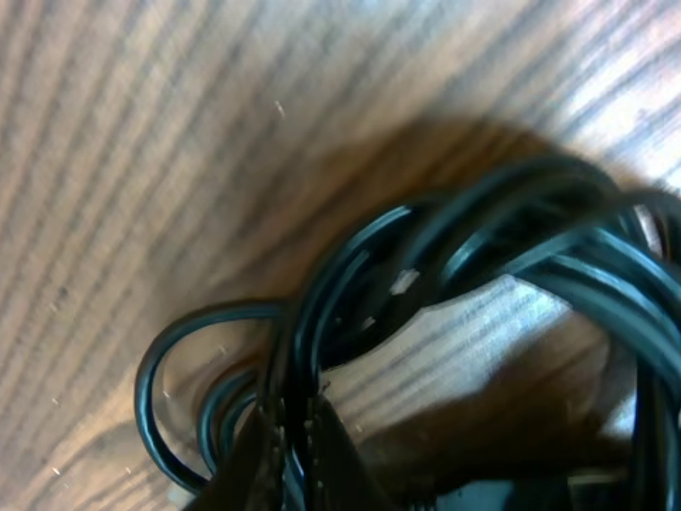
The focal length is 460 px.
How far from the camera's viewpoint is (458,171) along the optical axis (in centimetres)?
9.7

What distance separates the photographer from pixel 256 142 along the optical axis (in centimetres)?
9.8

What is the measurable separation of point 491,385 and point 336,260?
50mm

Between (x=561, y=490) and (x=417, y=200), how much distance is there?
0.257ft

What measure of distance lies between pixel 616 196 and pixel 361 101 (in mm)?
51

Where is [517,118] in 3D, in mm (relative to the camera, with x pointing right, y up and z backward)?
(34, 27, -92)

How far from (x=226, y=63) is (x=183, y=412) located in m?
0.09

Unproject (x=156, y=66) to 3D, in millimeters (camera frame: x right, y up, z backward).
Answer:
(-39, 40, -94)

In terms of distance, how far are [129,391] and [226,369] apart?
31 mm

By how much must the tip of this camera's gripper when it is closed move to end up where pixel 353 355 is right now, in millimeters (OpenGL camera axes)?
(12, 11, -10)

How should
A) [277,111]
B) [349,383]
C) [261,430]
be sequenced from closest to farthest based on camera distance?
[261,430] < [277,111] < [349,383]

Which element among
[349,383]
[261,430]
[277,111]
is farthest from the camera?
[349,383]

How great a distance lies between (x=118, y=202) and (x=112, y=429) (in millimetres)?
71

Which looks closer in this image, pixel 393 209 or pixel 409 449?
pixel 393 209

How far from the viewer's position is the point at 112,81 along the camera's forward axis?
96 millimetres

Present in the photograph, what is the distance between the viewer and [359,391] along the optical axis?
11.8cm

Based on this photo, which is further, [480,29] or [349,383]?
[349,383]

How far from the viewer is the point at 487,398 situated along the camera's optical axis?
116mm

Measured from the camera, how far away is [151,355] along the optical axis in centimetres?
11.7

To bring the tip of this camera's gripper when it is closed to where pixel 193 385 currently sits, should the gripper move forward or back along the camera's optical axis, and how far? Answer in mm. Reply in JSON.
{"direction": "forward", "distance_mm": 28}

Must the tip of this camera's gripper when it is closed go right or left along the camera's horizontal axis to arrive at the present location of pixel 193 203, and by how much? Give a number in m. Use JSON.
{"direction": "left", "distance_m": 0.025}

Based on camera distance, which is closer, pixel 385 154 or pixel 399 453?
pixel 385 154

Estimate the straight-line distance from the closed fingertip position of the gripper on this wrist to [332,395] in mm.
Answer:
26

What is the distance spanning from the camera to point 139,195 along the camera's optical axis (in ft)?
0.34

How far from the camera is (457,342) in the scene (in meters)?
0.11

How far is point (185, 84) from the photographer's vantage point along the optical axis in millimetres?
95

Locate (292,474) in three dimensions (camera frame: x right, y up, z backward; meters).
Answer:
(-0.010, -0.048, -0.099)
